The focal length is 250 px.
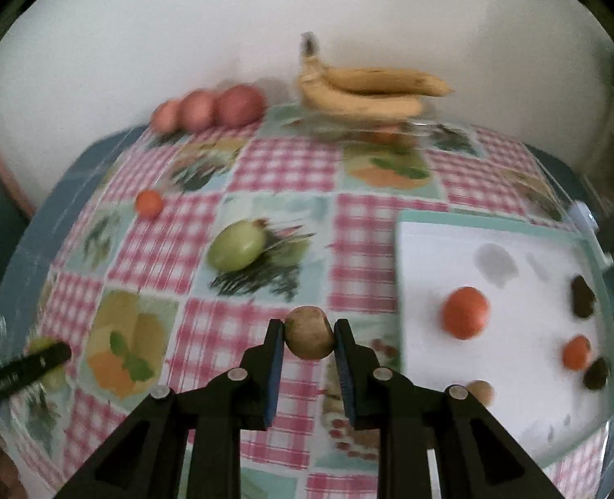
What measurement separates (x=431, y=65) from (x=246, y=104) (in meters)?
0.319

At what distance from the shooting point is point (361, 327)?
0.602ft

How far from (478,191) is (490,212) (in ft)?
0.114

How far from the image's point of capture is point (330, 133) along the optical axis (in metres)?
0.308

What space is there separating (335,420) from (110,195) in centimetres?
42.6

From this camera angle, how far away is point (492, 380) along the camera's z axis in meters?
0.142

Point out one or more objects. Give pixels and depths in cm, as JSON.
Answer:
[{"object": "small brown fruit", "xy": [309, 337], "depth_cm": 10.4}, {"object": "white tray", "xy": [513, 349], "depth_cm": 15.2}, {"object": "orange fruit", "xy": [149, 203], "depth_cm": 24.9}]

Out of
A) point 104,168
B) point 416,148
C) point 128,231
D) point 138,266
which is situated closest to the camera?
point 138,266

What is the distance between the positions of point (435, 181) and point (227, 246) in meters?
0.237

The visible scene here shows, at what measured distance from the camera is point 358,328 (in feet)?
0.600

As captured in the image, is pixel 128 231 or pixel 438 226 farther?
pixel 128 231

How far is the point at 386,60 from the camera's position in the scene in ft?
1.063

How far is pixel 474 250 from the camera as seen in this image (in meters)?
0.209

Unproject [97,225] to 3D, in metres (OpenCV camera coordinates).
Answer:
(-0.304, -0.039, 0.275)

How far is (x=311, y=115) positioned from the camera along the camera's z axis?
28.2 cm

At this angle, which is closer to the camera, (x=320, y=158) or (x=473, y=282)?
(x=473, y=282)

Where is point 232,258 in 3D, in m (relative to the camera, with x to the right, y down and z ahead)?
(-0.060, 0.007, 0.198)

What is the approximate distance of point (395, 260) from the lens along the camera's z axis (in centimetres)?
21.5
